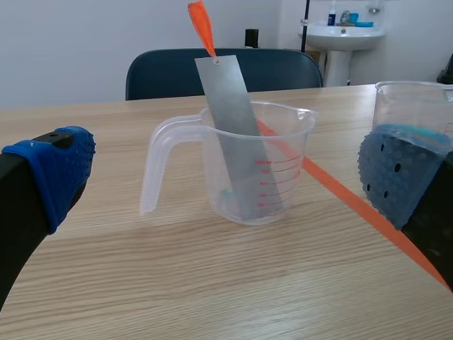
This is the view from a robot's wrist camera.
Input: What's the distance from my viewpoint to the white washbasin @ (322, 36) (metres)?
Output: 2.173 metres.
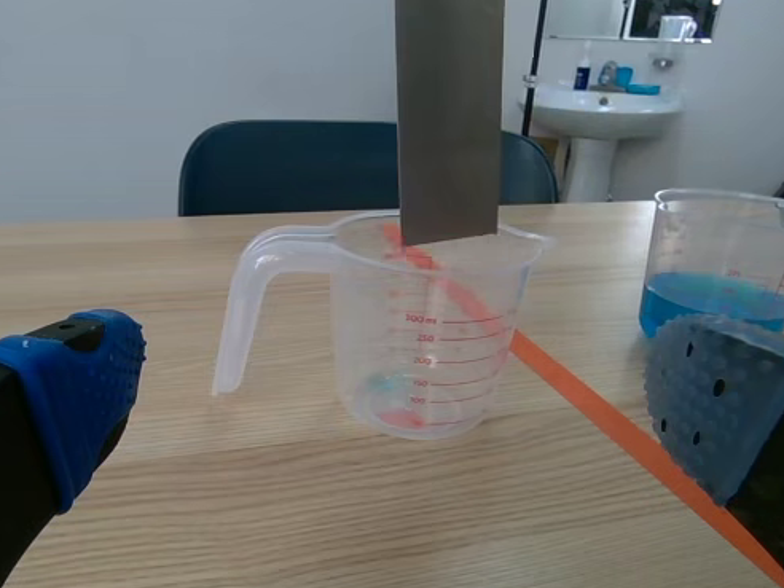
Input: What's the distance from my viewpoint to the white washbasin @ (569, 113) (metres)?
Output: 2.153 metres.
